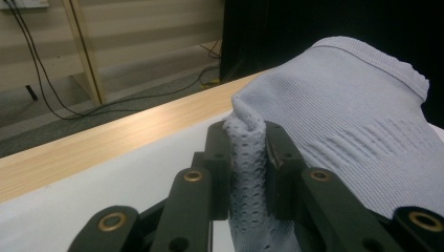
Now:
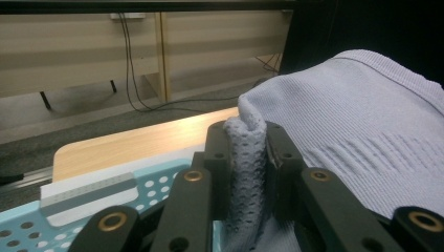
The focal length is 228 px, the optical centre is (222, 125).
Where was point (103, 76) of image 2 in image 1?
[7, 83]
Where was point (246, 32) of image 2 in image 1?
[181, 18]
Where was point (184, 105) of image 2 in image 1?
[123, 106]
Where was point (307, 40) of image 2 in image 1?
[244, 23]
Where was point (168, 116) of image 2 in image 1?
[103, 120]
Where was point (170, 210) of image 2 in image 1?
on the gripper
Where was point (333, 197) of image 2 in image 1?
on the gripper
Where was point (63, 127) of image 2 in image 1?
out of view
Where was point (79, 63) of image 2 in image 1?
out of view
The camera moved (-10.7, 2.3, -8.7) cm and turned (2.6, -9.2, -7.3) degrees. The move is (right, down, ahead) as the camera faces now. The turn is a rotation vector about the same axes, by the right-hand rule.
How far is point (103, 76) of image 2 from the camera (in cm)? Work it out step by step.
Match in image 1: (7, 83)
Lens distortion: small
Without the rotation = (7, 83) rotated by (-2.6, 9.2, 7.3) degrees = (74, 77)
Parallax in x = 74 - 103 = -29 px
Pixels from centre = 74 - 222 = -148 px
Depth = (focal length * move right - pixels from centre * move ahead) / parallax = (228 * (-10.7) - (-148) * (-8.7)) / (-29) = (-2439.6 - 1287.6) / (-29) = -3727.2 / (-29) = 128.5 cm
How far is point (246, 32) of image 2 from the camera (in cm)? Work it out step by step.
Match in image 1: (181, 18)
Lens distortion: small
Without the rotation = (181, 18) rotated by (-2.6, 9.2, 7.3) degrees = (231, 30)
Parallax in x = 231 - 246 = -15 px
Pixels from centre = 231 - 222 = 9 px
Depth = (focal length * move right - pixels from centre * move ahead) / parallax = (228 * (-10.7) - 9 * (-8.7)) / (-15) = (-2439.6 - (-78.3)) / (-15) = -2361.3 / (-15) = 157.4 cm
